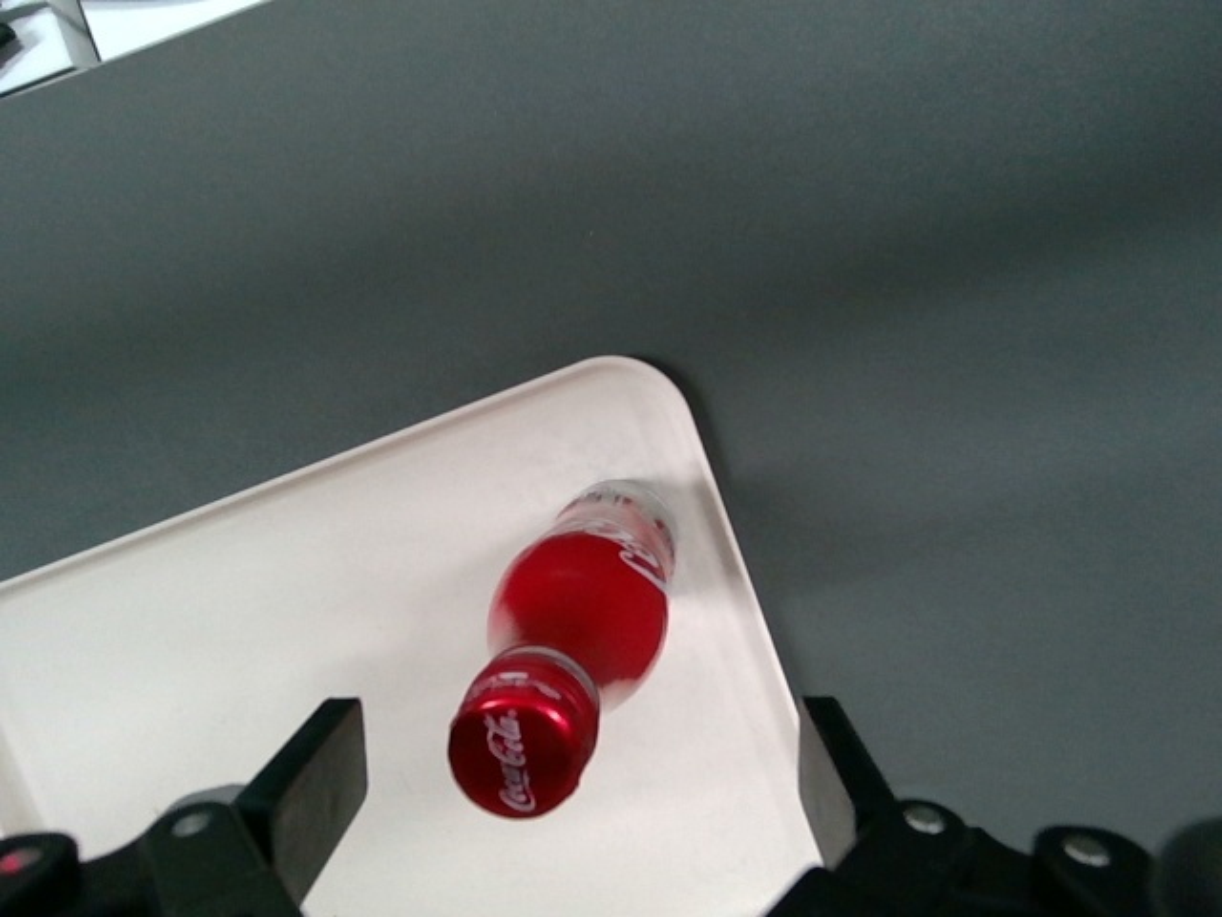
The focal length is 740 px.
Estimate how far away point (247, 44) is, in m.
0.31
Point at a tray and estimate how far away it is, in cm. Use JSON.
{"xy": [167, 654], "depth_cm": 34.0}
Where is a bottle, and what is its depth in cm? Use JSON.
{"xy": [579, 602], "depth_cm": 18.9}
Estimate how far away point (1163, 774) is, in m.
0.32
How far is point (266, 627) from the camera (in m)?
0.34
